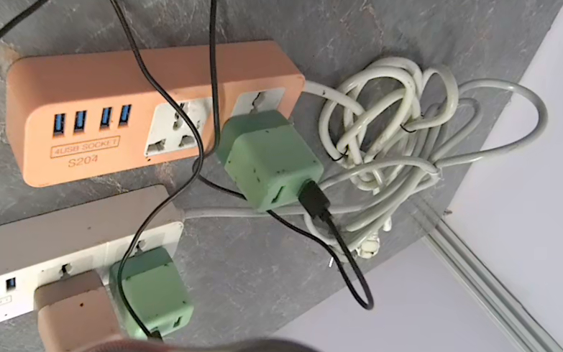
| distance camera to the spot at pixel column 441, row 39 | 16.3in. |
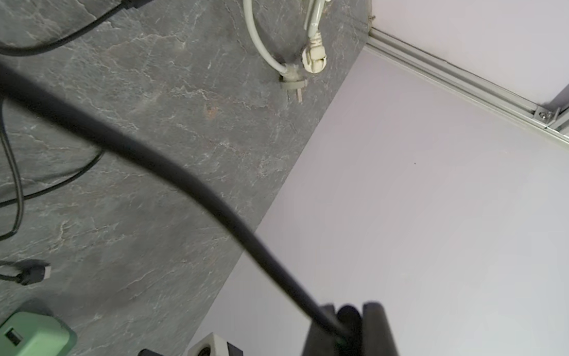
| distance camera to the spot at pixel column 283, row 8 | 13.5in. |
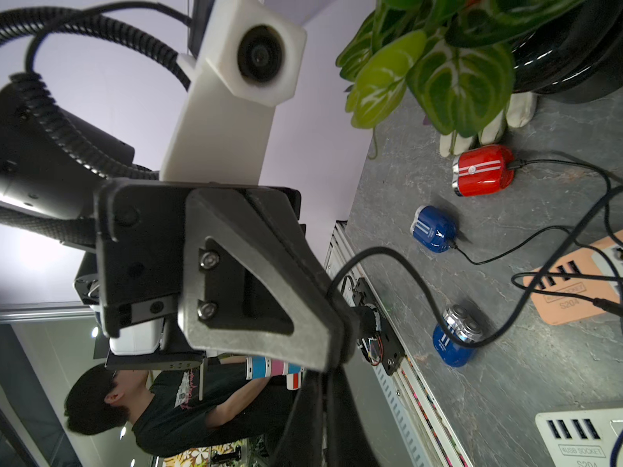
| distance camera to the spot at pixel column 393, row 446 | 19.7in. |
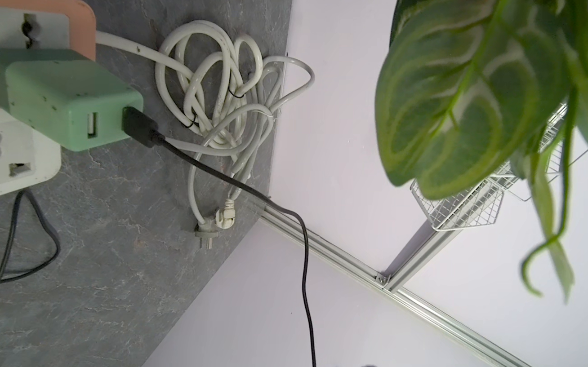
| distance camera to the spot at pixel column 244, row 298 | 29.1in. |
